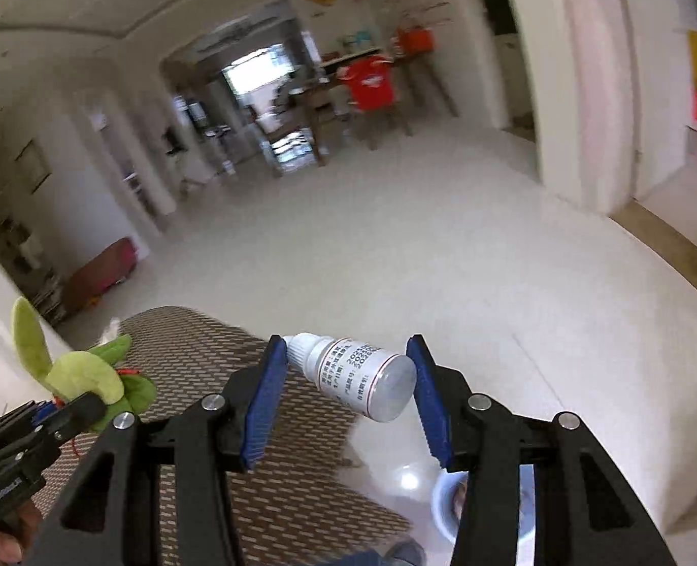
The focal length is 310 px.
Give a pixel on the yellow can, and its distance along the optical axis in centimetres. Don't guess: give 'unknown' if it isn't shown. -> unknown
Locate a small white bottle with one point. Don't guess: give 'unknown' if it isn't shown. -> (363, 373)
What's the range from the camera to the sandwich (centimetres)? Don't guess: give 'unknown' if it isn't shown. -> unknown
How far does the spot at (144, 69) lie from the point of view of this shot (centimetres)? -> 300 cm
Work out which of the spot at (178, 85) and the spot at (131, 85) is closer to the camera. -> the spot at (131, 85)
